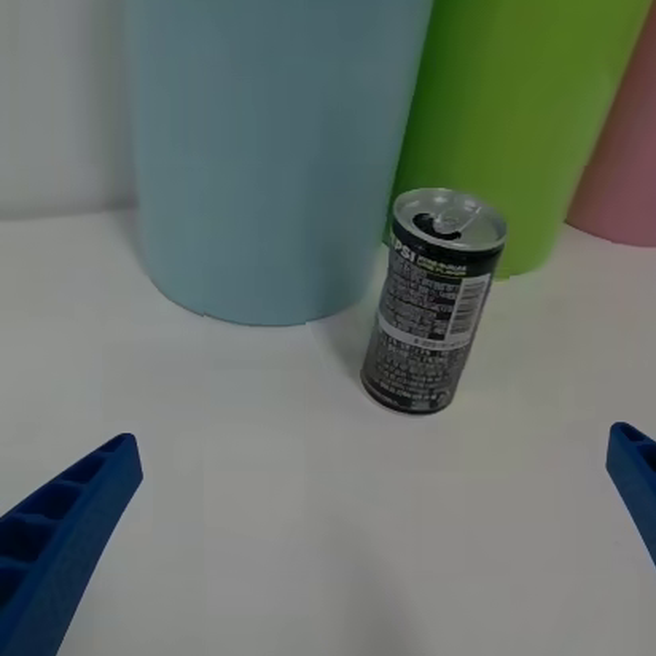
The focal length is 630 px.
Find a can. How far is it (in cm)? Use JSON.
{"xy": [441, 265], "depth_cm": 26.6}
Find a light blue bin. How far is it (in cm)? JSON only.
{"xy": [274, 50], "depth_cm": 26.6}
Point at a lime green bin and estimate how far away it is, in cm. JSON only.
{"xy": [526, 46], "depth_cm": 34.5}
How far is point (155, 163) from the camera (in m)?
0.320
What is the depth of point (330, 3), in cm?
25.9
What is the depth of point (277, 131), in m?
0.289
